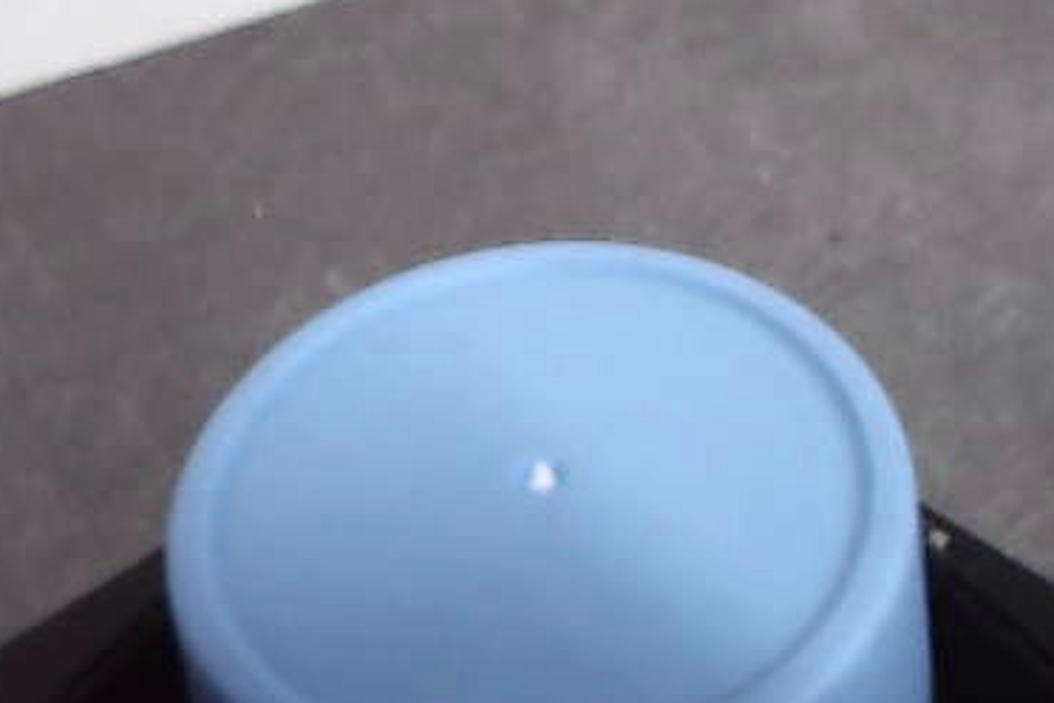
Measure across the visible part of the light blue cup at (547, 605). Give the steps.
Physical size ~ 5.4 cm
Opposite edges: (174, 605), (922, 605)
Size in the image = 922 - 174 = 748 px
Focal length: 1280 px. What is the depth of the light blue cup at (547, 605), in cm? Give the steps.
Depth = focal length * physical size / size in the image = 1280 * 5.4 / 748 = 9.2 cm
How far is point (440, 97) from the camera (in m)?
0.566
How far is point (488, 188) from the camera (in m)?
0.518
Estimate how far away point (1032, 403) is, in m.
0.435
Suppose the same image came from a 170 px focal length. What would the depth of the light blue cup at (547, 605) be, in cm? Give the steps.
Depth = focal length * physical size / size in the image = 170 * 5.4 / 748 = 1.2 cm
